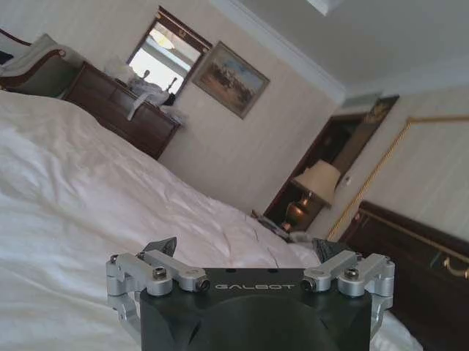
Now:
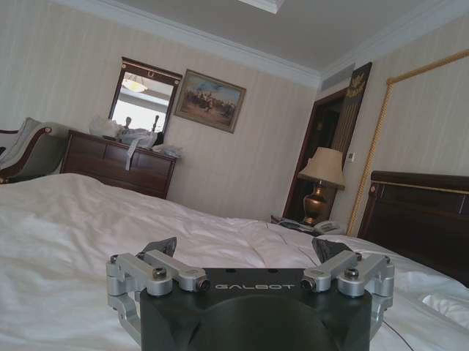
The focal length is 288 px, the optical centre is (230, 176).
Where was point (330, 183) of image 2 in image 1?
[318, 197]
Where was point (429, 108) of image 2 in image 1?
[438, 158]
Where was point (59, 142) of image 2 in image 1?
[70, 69]
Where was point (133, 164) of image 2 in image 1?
[136, 115]
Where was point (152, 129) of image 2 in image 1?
[166, 89]
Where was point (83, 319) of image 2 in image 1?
[28, 245]
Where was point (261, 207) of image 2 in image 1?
[246, 199]
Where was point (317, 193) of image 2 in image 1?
[303, 203]
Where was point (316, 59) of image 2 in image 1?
[348, 75]
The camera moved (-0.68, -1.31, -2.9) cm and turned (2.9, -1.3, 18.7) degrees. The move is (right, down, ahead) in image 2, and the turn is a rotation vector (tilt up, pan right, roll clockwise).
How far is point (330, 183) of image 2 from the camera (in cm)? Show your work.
In image 1: (318, 197)
Lens distortion: small
Corrected for the turn = (318, 197) rotated by (-2.9, 1.3, -18.7) degrees = (330, 181)
Shift in y = 181 - 183 = -2 px, too small to triangulate
Depth by eye: about 253.7 cm
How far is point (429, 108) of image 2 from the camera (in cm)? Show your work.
In image 1: (438, 158)
Lens distortion: small
Corrected for the turn = (438, 158) rotated by (-2.9, 1.3, -18.7) degrees = (432, 105)
Shift in x = 432 - 429 = 3 px, too small to triangulate
Depth by eye: about 192.5 cm
